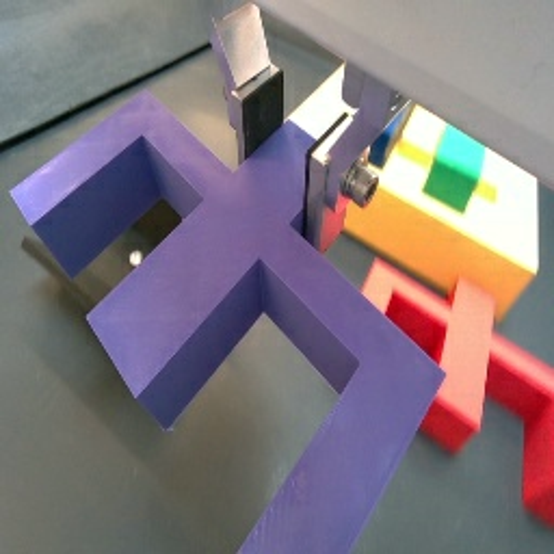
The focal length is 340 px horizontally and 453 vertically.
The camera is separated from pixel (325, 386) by 24.3 cm.
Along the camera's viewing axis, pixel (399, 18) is 6.4 cm out.
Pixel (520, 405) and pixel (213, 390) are 22.3 cm apart.
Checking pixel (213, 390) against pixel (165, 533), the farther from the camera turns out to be pixel (213, 390).
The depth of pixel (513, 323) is 30.1 cm.
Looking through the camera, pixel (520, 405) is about 24.4 cm away.
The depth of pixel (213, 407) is 22.3 cm.
